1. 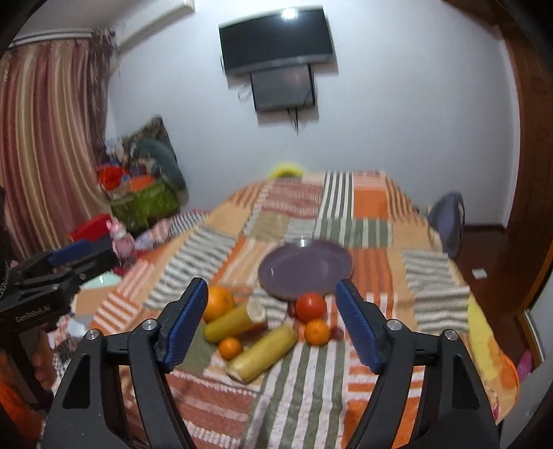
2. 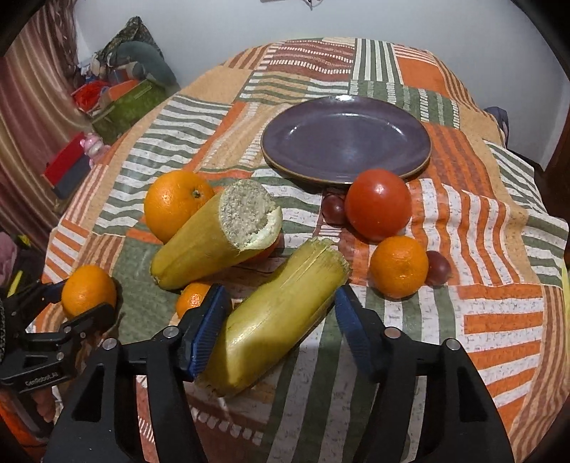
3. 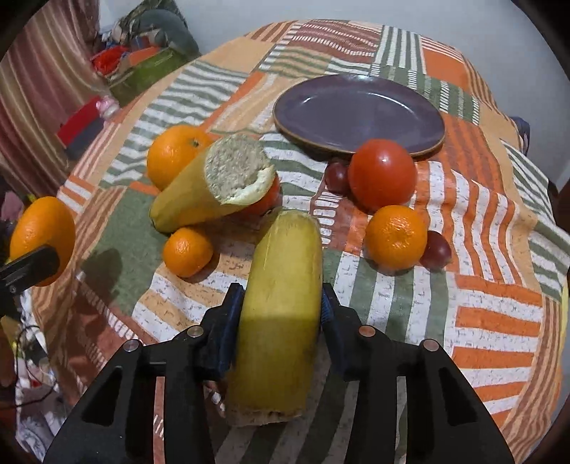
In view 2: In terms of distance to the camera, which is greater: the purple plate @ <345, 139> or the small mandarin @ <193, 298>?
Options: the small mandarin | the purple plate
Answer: the purple plate
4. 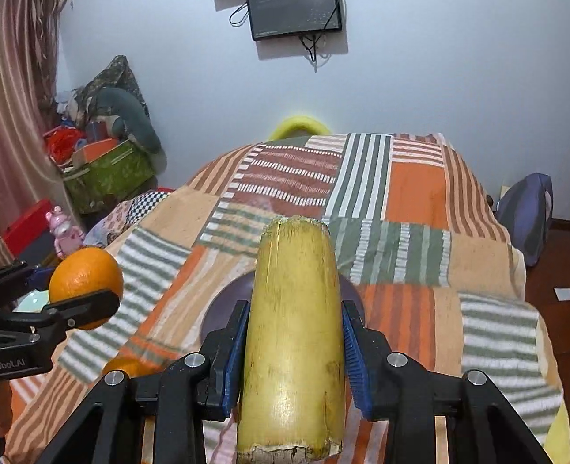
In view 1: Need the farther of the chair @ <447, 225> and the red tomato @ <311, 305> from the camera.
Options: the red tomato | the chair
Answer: the chair
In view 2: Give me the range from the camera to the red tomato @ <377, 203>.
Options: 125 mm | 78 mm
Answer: 125 mm
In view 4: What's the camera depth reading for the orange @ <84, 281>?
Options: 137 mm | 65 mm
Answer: 137 mm
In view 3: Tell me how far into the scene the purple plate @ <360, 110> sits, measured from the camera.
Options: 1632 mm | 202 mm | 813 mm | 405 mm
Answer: 202 mm
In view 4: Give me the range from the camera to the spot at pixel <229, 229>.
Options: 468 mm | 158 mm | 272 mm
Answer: 468 mm
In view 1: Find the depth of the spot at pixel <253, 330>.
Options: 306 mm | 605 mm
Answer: 306 mm
